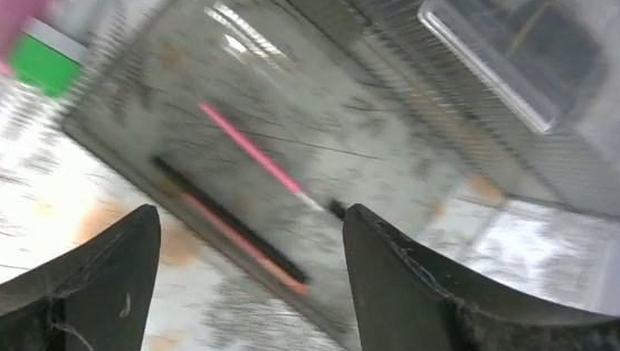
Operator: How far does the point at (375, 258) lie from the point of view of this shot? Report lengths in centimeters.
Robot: 11.3 centimetres
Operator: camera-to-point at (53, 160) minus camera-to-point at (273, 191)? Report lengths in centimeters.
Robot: -4.8 centimetres
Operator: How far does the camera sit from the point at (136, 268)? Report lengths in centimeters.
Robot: 11.6 centimetres
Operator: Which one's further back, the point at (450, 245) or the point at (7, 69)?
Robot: the point at (450, 245)
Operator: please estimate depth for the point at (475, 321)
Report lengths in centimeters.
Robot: 6.6 centimetres
